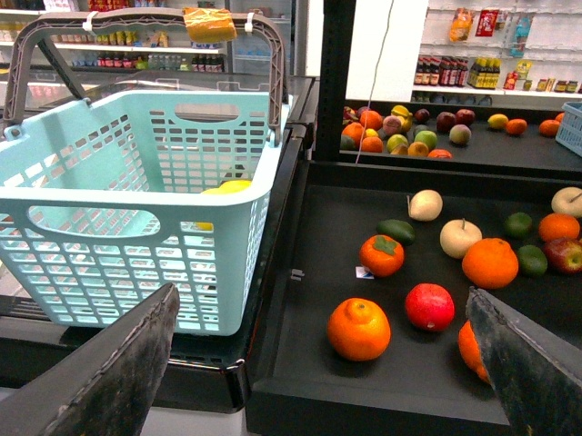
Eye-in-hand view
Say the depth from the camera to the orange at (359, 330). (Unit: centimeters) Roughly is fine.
That's 52 centimeters.
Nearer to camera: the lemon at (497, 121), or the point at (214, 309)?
The point at (214, 309), it seems.
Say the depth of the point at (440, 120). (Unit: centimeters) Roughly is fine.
Roughly 159 centimeters from the viewpoint.
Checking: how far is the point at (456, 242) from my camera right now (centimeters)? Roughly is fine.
I'd estimate 76 centimeters.
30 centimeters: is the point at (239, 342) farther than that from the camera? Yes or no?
Yes
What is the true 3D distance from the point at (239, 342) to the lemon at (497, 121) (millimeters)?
It's about 1698 millimeters.
